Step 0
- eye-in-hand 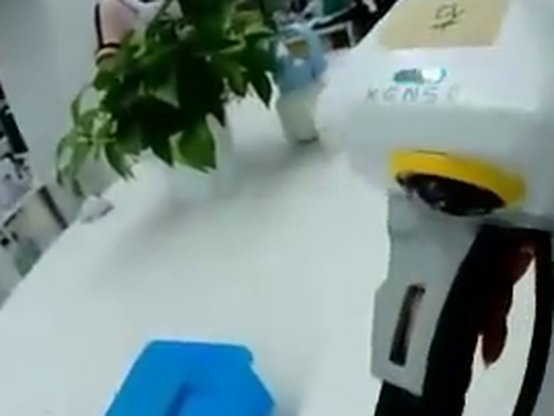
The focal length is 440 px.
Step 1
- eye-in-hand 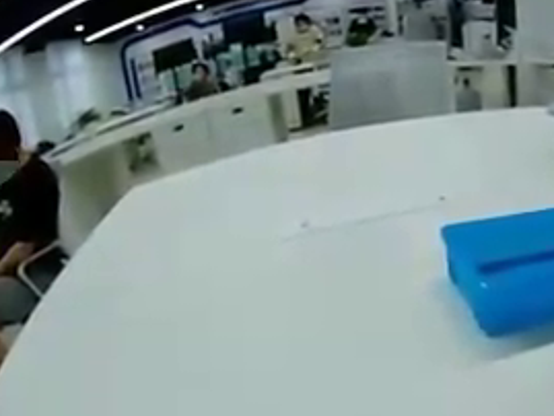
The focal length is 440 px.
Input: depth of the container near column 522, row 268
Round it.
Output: About 15 inches.
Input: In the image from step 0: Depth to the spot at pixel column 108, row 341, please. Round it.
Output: About 20 inches.
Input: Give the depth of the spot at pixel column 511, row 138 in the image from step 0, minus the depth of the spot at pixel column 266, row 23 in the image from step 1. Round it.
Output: -193 inches.
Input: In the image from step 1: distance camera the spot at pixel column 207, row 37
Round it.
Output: About 205 inches.
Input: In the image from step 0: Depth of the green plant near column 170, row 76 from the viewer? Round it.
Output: About 22 inches.
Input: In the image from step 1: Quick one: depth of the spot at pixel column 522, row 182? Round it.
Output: About 23 inches.
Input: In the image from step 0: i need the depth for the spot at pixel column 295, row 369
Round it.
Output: About 13 inches.
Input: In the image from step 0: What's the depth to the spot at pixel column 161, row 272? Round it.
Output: About 23 inches.
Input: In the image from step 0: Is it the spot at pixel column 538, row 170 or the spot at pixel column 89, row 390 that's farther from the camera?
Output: The spot at pixel column 89, row 390.
